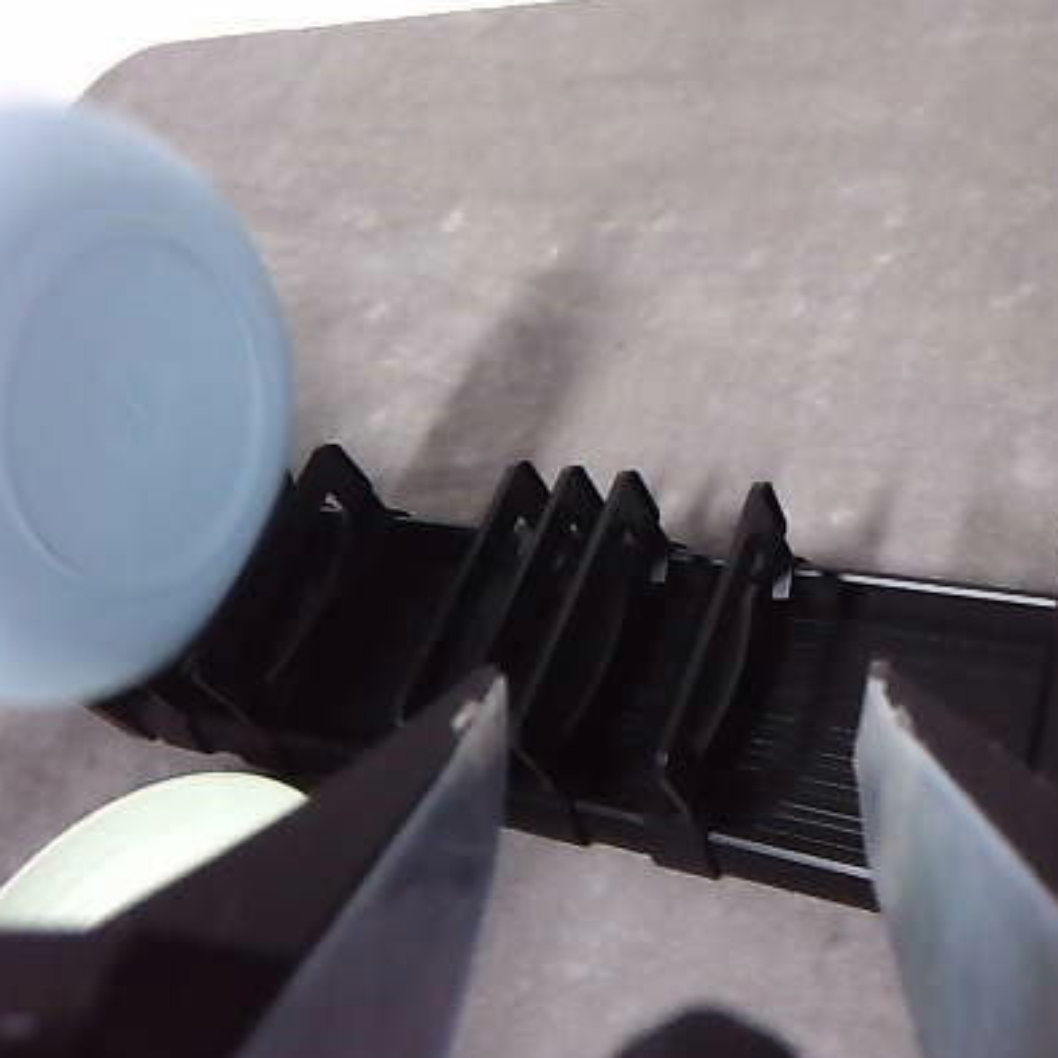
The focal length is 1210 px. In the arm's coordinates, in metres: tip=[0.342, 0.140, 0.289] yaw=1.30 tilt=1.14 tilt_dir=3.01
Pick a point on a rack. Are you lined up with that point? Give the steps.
Rack: at (693, 660)
Spot straight below the gripper: below the image
Gap right in the image ≈ -0.052 m
Gap up in the image ≈ 0.134 m
Image right, in the arm's axes = (cos(yaw), sin(yaw)) = (cos(1.30), sin(1.30)) = (0.267, 0.964)
Image up, in the arm's axes = (-sin(yaw), cos(yaw)) = (-0.964, 0.267)
Move = gap right × image right + gap up × image up = -0.052 × (0.267, 0.964) + 0.134 × (-0.964, 0.267) = (-0.143, -0.014) m
Goal = tip + move = (0.342, 0.140) + (-0.143, -0.014) = (0.199, 0.126) m
Distance to move = √((-0.143)² + (-0.014)²) = 0.144 m
Lined up (within 0.02 m)? 0.144 ≥ 0.02, so no
